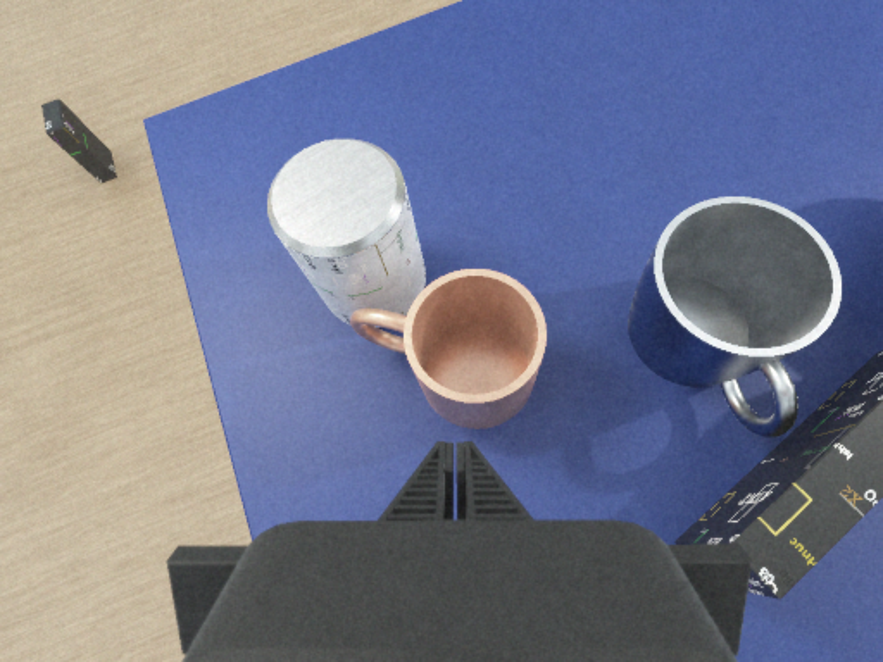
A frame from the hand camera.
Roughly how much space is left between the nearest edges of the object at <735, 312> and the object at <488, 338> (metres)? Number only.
0.059
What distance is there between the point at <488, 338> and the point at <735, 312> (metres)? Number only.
0.161
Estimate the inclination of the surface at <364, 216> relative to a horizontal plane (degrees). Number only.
0
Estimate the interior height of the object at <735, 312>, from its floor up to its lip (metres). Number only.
0.080
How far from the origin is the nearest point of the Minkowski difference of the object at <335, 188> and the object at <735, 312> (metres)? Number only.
0.132
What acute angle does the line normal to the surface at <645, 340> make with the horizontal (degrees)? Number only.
6
